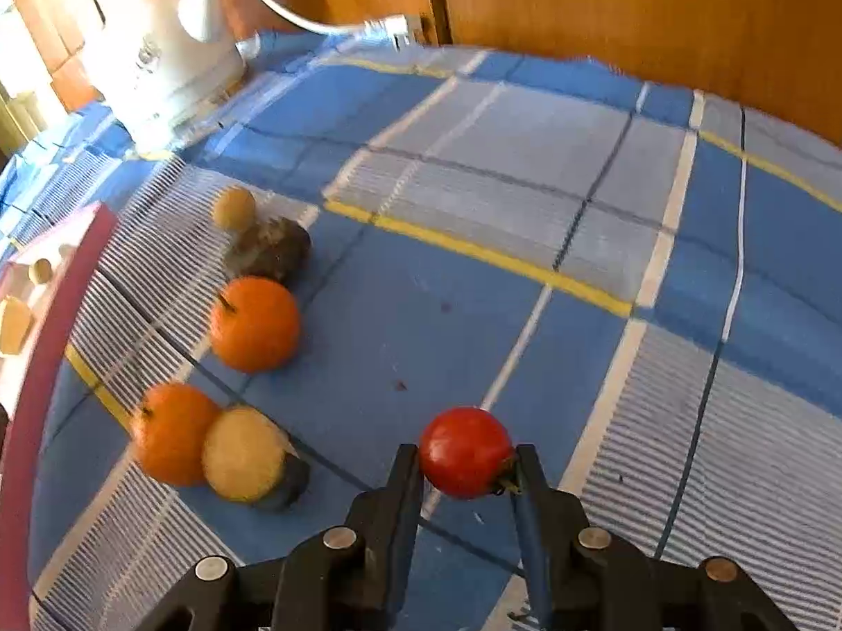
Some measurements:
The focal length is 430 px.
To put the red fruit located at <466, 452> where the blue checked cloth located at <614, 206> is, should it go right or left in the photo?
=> Right.
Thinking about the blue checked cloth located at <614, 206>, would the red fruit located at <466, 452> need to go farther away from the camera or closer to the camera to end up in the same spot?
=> Farther.
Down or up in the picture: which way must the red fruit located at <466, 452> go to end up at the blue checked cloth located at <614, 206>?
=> Up.
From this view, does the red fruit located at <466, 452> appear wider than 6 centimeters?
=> No.
